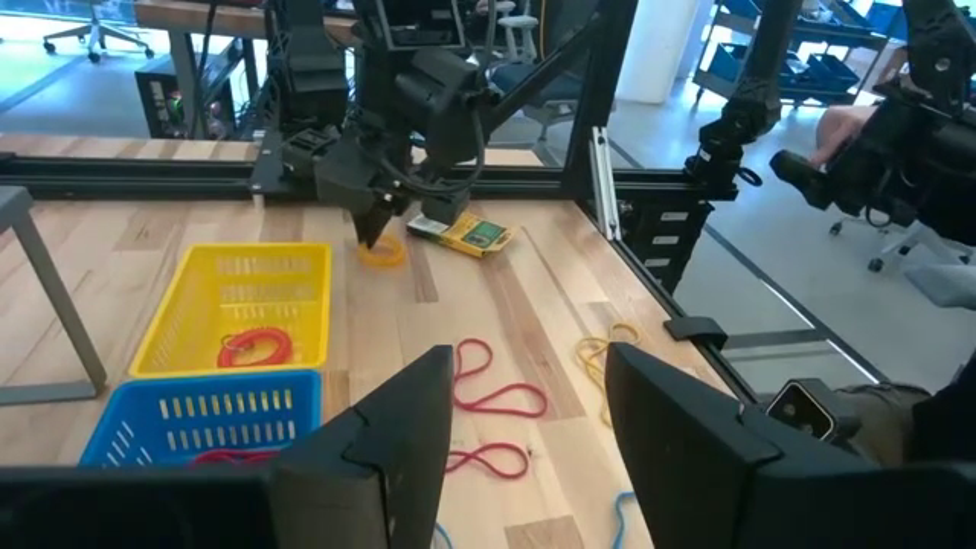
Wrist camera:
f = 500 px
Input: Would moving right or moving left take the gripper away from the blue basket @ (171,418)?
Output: right
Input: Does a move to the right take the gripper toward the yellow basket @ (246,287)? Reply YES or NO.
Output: NO.
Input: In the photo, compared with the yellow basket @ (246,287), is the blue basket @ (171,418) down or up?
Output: down
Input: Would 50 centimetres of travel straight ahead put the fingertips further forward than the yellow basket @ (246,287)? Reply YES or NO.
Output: YES.
